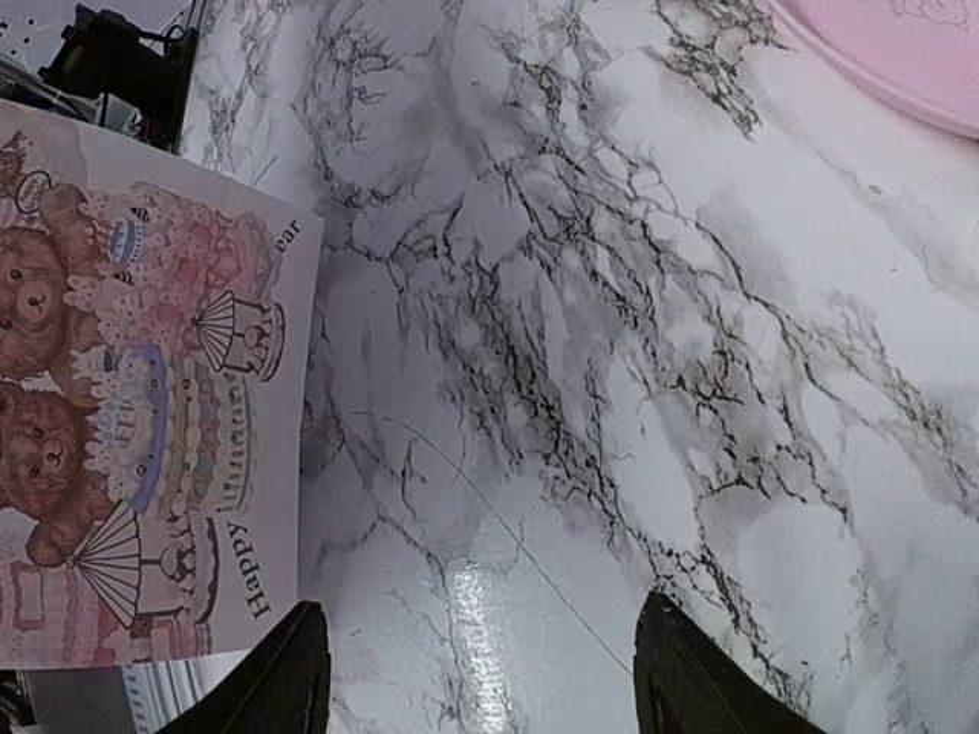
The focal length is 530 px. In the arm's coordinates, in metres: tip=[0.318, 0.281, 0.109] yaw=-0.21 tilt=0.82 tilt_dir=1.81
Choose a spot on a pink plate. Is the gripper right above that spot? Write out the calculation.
Pink plate: pixel (884, 46)
Where the gripper would land: (596, 568)
Error right in the image ~ 0.161 m
Error up in the image ~ 0.198 m
Image right, in the arm's axes = (cos(yaw), sin(yaw)) = (cos(-0.21), sin(-0.21)) = (0.978, -0.208)
Image up, in the arm's axes = (-sin(yaw), cos(yaw)) = (0.208, 0.978)
Move = error right * image right + error up * image up = 0.161 * (0.978, -0.208) + 0.198 * (0.208, 0.978) = (0.199, 0.160) m
New position = tip + move = (0.318, 0.281) + (0.199, 0.160) = (0.517, 0.441) m
Distance to move = sqrt(0.199**2 + 0.160**2) = 0.255 m
Lined up (within 0.02 m)? 0.255 >= 0.02, so no
